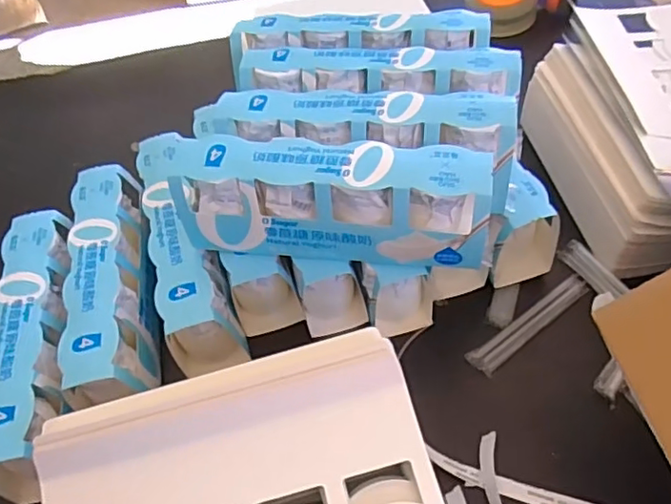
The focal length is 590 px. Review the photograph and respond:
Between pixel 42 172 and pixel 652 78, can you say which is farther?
pixel 42 172

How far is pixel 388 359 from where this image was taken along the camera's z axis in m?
0.454

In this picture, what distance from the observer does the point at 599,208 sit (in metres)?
0.614

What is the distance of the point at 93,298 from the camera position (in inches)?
21.33

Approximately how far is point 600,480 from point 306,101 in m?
0.417

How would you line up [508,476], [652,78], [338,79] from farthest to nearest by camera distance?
[652,78] > [338,79] > [508,476]

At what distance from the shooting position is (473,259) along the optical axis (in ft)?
1.659

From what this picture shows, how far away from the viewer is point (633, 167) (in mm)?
573

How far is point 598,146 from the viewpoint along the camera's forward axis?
24.31 inches

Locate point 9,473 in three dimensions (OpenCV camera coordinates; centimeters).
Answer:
(-27.7, 18.8, 49.9)

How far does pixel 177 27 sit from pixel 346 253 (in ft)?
6.658

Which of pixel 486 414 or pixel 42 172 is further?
pixel 42 172

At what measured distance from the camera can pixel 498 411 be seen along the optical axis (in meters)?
0.545

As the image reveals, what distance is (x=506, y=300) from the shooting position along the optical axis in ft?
2.009

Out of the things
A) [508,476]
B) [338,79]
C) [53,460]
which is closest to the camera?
[53,460]

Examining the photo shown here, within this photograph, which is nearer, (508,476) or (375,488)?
(375,488)

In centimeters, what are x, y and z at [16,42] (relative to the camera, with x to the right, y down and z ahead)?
(-126.4, -82.9, 233.7)

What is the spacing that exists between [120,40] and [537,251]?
2.147 metres

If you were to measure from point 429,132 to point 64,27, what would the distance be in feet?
7.939

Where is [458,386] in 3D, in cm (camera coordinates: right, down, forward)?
(11.7, 12.7, 56.1)

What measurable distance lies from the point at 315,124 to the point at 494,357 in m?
0.280

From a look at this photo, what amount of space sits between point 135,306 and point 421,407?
29.0 centimetres

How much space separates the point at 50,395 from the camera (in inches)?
20.36
